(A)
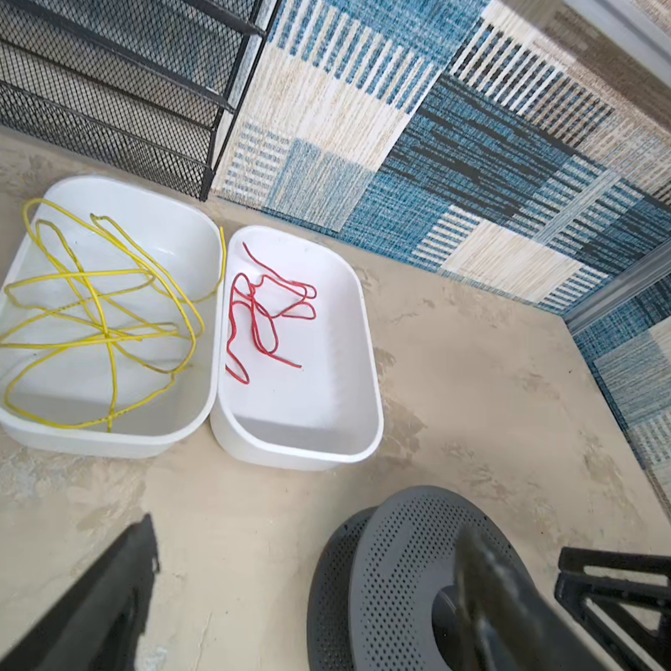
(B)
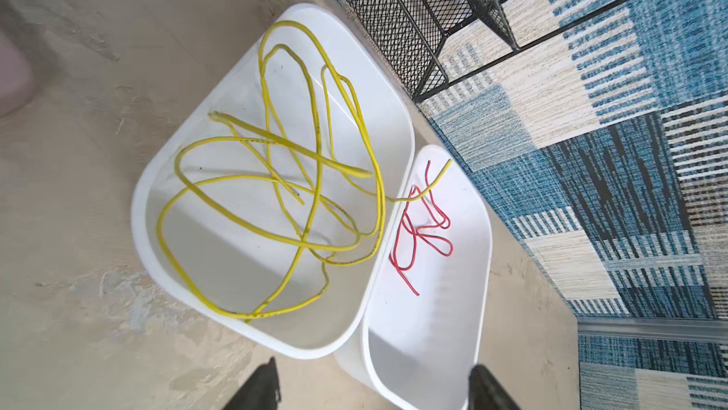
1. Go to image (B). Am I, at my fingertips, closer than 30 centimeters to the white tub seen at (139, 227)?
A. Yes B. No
A.
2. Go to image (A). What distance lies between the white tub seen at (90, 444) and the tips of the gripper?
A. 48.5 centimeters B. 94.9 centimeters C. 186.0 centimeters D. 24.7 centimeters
D.
